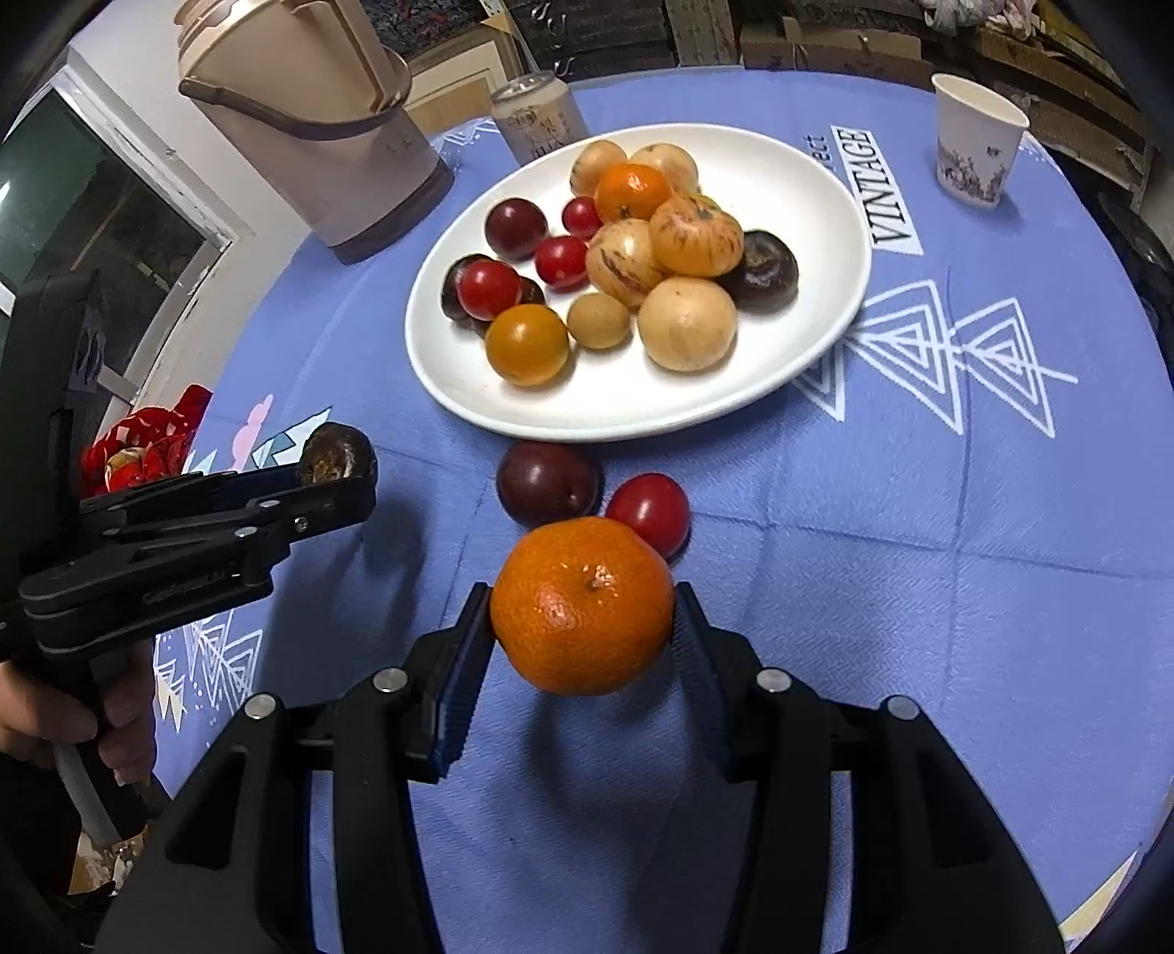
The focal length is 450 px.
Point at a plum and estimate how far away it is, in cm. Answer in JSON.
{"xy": [549, 492], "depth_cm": 17.0}
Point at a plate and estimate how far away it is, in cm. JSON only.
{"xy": [808, 346], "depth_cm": 15.0}
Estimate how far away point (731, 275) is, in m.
0.181
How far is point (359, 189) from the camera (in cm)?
31.6
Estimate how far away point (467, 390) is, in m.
0.217
